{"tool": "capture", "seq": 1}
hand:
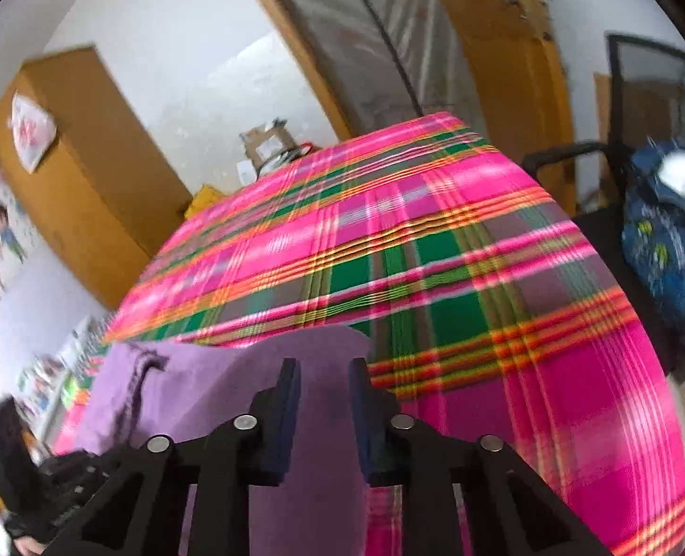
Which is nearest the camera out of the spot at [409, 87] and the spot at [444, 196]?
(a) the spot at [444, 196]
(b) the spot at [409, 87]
a
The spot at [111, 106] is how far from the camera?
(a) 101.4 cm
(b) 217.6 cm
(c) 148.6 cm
a
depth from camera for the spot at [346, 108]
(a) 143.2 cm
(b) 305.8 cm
a
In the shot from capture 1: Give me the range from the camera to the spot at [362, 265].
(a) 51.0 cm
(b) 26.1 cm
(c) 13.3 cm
b
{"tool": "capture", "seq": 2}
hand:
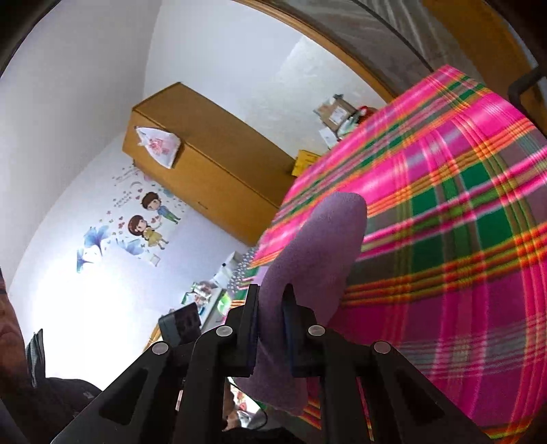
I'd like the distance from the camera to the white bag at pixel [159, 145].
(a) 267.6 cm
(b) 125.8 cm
b
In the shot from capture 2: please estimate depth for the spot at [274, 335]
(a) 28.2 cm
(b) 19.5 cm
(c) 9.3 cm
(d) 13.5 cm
c
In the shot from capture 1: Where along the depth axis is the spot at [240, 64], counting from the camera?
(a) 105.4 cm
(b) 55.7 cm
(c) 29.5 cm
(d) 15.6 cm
a
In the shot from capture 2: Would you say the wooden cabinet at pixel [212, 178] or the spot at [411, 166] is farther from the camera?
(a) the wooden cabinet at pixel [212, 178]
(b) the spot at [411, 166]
a
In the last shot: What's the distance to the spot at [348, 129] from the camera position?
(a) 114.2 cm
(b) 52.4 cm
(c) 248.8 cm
a
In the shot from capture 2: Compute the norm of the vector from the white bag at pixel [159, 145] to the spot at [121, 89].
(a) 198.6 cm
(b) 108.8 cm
b
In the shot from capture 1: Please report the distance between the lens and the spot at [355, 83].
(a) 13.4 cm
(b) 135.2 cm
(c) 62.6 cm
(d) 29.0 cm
b
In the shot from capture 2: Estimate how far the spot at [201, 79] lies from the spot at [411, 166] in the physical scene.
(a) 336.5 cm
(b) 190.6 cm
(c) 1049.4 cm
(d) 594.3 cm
b
